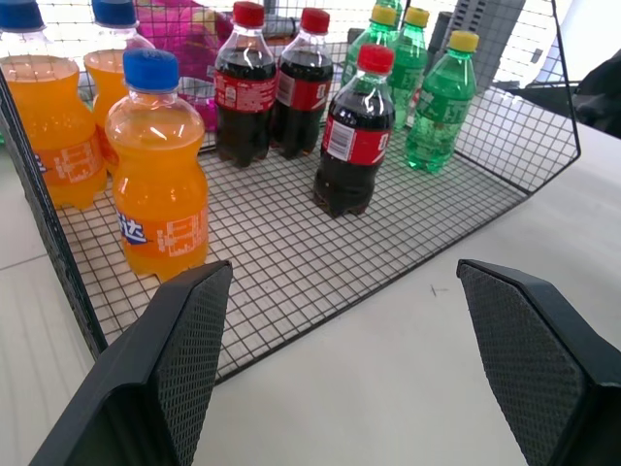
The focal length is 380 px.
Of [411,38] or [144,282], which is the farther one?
[411,38]

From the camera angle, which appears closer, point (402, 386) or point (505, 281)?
point (505, 281)

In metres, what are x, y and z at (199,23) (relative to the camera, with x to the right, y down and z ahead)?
(-0.128, -0.247, 0.436)

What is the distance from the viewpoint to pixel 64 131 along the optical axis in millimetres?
282

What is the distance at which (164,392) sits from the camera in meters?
0.06

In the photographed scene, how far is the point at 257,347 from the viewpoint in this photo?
0.850 feet

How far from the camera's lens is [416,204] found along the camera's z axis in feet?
1.40

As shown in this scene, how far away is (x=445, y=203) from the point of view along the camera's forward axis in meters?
0.44

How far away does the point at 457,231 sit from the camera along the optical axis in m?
0.40

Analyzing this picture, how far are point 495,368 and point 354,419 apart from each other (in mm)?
169

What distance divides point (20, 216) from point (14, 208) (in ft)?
0.04

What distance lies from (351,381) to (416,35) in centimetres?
42.7

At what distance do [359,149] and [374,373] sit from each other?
0.18m

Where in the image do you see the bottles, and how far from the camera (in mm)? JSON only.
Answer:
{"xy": [160, 175], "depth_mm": 225}

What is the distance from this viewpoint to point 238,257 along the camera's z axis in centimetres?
32.2

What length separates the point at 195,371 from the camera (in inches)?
2.99

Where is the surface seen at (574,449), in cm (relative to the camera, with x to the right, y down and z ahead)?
(4.5, 3.6, 6.2)

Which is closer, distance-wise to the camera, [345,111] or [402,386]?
[402,386]
